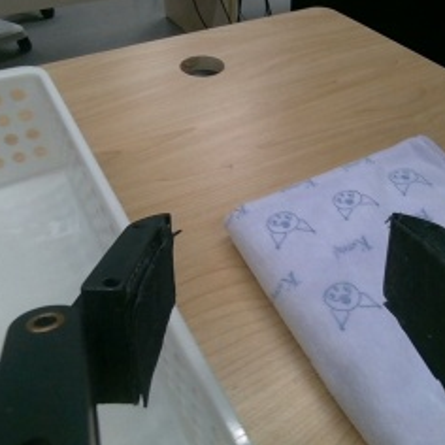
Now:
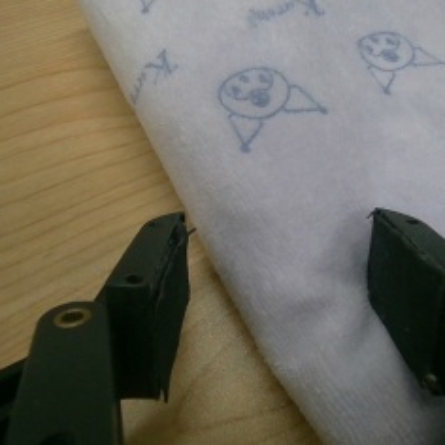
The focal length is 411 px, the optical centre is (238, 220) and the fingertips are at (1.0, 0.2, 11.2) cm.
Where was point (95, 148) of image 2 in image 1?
[247, 320]
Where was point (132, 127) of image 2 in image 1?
[266, 306]
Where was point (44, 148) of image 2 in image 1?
[218, 321]
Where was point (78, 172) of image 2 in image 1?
[240, 336]
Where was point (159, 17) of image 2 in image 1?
[286, 252]
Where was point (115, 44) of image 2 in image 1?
[261, 264]
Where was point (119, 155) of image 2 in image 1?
[261, 325]
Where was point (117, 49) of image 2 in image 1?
[262, 268]
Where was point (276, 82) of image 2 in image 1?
[352, 290]
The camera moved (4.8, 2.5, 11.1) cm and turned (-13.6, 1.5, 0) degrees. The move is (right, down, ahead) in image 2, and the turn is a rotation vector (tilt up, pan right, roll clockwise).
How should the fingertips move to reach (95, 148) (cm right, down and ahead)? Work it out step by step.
In image 1: (247, 320)
Lens distortion: small
With the camera's turn undone = (247, 320) rotated by (13.6, -1.5, 0) degrees = (236, 221)
Disparity in x = 236 - 95 = 141 px
Pixels from centre = 236 - 238 = -2 px
Depth = (focal length * move right - pixels from centre * move ahead) / disparity = (411 * 4.8 - (-2) * 11.1) / 141 = (1972.8 - (-22.2)) / 141 = 1995 / 141 = 14.1 cm
Right of the camera = (x - centre x) * depth / focal length = (95 - 238) * 14.1 / 411 = -4.9 cm
Down from the camera = (y - centre y) * depth / focal length = (148 - 220) * 14.1 / 411 = -2.5 cm
From the fingertips = (right, down, depth) - fingertips = (-4.9, -2.5, 14.1) - (1.0, 0.2, 11.2) = (-5.9, -2.7, 2.9) cm
Is that point where the fingertips would close? no
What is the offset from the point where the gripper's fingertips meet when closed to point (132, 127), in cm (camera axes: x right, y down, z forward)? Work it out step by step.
In image 1: (266, 306)
Lens distortion: small
With the camera's turn undone = (266, 306) rotated by (13.6, -1.5, 0) degrees = (255, 207)
Disparity in x = 255 - 132 = 123 px
Pixels from centre = 255 - 238 = 17 px
Depth = (focal length * move right - pixels from centre * move ahead) / disparity = (411 * 4.8 - 17 * 11.1) / 123 = (1972.8 - 188.7) / 123 = 1784.1 / 123 = 14.5 cm
Right of the camera = (x - centre x) * depth / focal length = (132 - 238) * 14.5 / 411 = -3.7 cm
Down from the camera = (y - centre y) * depth / focal length = (127 - 220) * 14.5 / 411 = -3.3 cm
From the fingertips = (right, down, depth) - fingertips = (-3.7, -3.3, 14.5) - (1.0, 0.2, 11.2) = (-4.7, -3.5, 3.3) cm
Is that point where the fingertips would close? no
